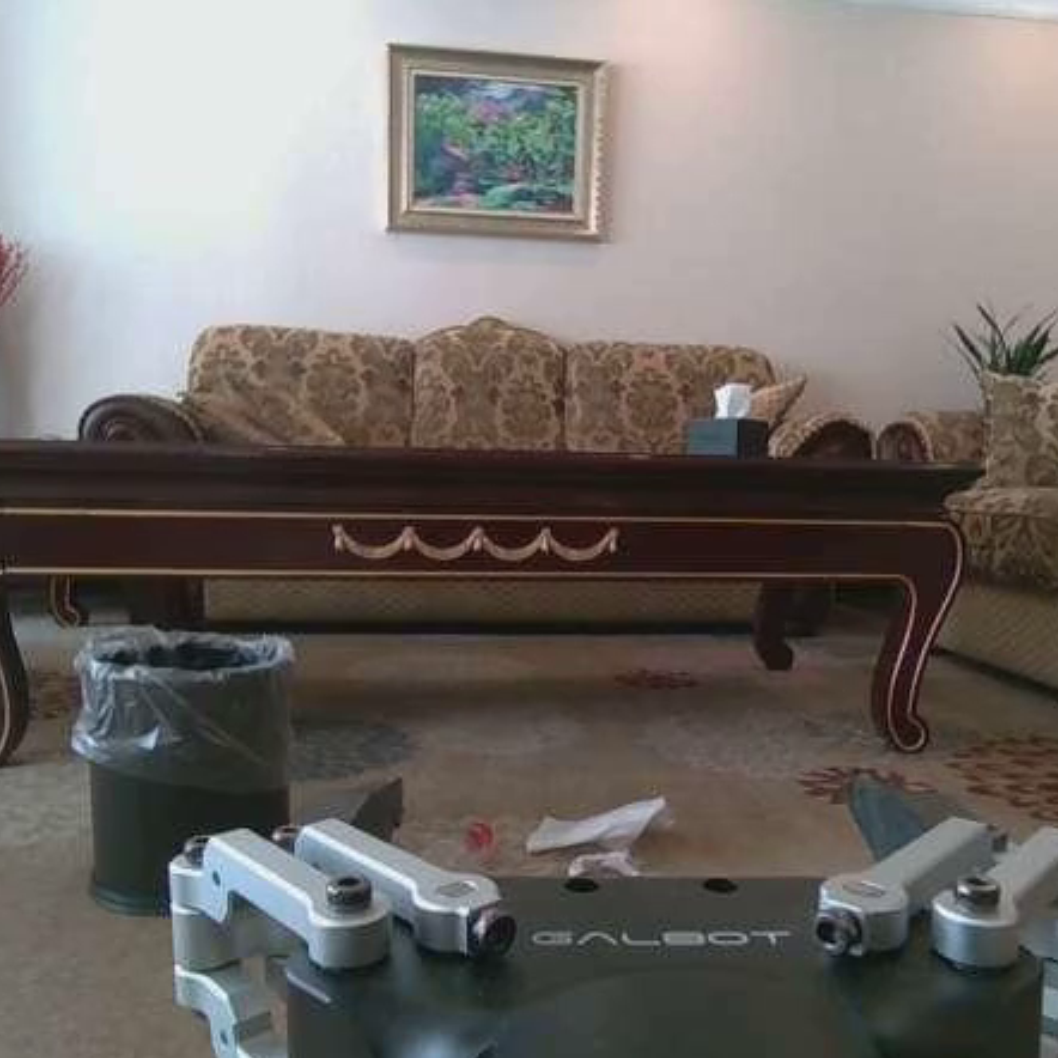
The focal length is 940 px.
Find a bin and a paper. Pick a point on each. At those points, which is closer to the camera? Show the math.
Bin: pixel (190, 755), depth ≈ 97.5 cm
Paper: pixel (594, 829), depth ≈ 116.9 cm
Comparison: 97.5 < 116.9
Answer: bin
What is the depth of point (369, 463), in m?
1.406
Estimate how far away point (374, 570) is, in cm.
145.9
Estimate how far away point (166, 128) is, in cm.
329.0
